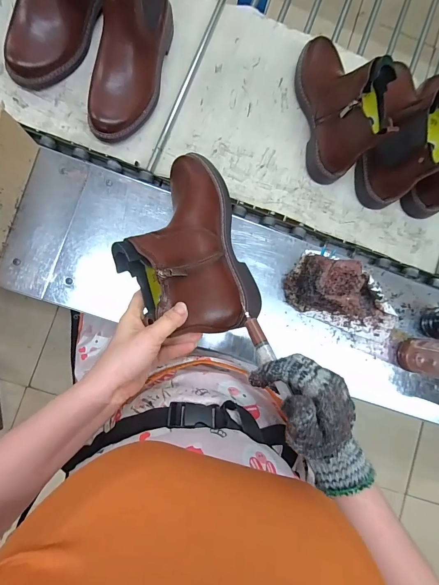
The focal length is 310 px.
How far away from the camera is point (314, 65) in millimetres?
523

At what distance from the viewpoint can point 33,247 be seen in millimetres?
480

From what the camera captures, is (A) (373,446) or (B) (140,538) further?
(A) (373,446)

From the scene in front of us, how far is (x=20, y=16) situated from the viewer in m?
0.464

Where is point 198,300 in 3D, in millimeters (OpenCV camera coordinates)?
(-24, 9, 357)

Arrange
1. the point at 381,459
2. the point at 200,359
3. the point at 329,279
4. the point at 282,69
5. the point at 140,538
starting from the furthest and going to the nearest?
the point at 381,459
the point at 282,69
the point at 329,279
the point at 200,359
the point at 140,538

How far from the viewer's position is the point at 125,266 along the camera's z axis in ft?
1.133

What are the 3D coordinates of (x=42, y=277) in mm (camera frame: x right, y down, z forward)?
(-275, -24, 478)

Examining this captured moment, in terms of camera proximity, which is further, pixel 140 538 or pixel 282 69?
pixel 282 69

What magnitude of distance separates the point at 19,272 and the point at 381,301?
1.900ft

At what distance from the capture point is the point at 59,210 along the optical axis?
0.489 meters

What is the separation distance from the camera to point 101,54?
46.6cm

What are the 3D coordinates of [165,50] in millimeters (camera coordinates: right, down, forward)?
(-93, -421, 536)

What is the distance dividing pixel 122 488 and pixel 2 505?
0.156 meters

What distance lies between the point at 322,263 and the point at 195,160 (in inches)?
9.36

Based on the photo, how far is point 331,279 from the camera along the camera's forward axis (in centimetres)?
45.7

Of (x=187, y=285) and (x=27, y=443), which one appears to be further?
(x=187, y=285)

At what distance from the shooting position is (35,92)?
1.712 feet

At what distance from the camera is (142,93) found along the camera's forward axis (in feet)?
1.688

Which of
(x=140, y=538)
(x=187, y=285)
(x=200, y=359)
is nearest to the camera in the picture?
(x=140, y=538)

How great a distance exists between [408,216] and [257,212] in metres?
0.292

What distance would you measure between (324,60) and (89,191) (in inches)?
17.71

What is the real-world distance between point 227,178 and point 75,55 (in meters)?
0.325
